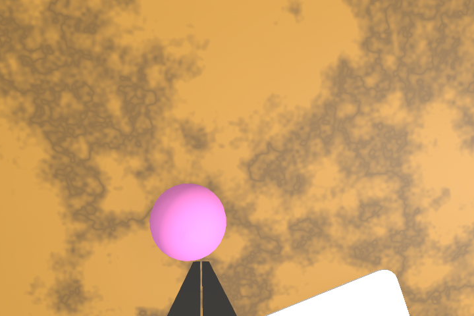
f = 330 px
Tell me the sideways distance I'd have to cover to line up with the ball. A rough figure will do.
Left 6mm

Lateral shift needed to align the end effector with the spot at pixel (x=317, y=224)? A rough figure will do.
Right 75mm

How far does the TCP still need to travel forward to reach the level of the ball? A rough figure will do.
23mm

In its own camera frame, must the tool tip rise or drop to point straight at the ball?
Up

How far from the camera would you say the spot at pixel (x=317, y=224) is? A rough figure will do.
214mm

